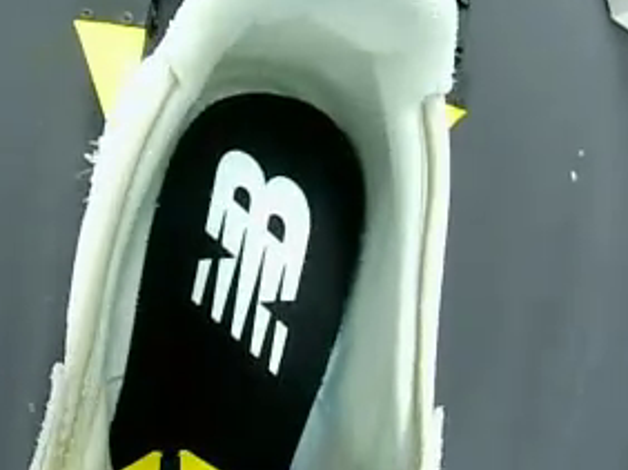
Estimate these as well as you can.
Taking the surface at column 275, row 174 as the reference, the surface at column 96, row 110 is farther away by 3 cm.
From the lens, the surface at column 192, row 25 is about 7 cm away.
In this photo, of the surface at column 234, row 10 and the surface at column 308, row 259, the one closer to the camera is the surface at column 234, row 10.
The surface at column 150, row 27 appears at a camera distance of 12 cm.
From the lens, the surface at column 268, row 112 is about 13 cm away.
